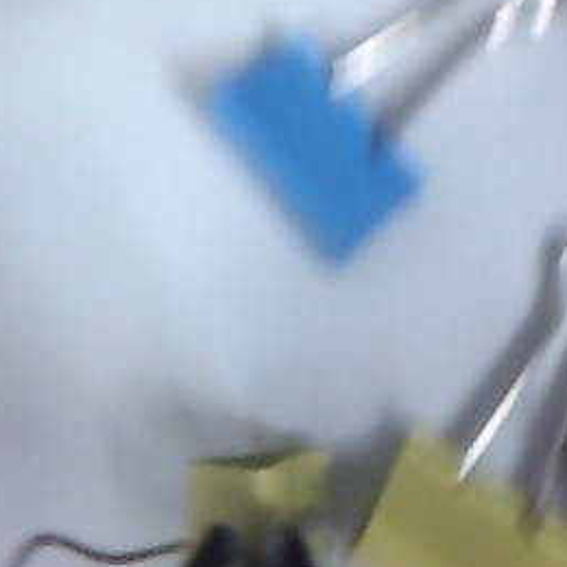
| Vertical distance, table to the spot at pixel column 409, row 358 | 0.0 centimeters. |
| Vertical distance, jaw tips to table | 2.6 centimeters. |
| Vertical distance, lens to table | 12.5 centimeters. |
